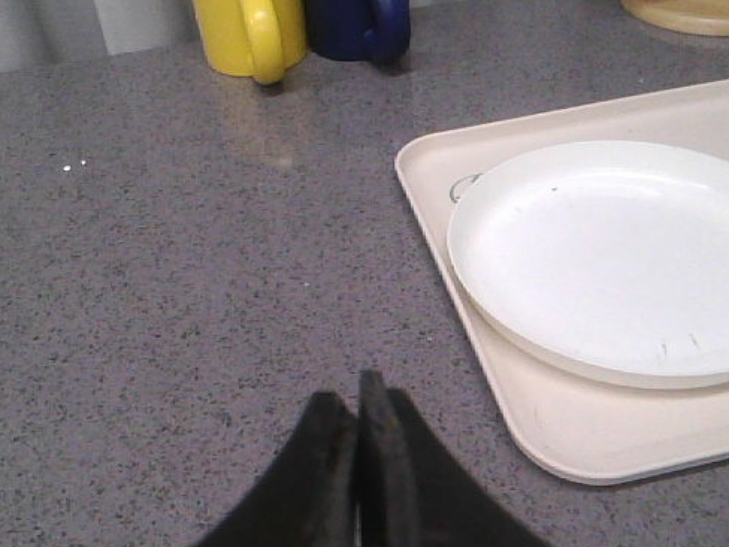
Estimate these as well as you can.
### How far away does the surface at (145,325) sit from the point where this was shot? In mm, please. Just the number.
387

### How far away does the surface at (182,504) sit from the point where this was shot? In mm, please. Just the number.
305

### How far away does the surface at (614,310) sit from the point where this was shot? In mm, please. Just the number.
366

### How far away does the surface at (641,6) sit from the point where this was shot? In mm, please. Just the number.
619

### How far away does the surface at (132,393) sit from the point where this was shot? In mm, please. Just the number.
352

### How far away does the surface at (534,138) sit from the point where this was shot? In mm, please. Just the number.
493

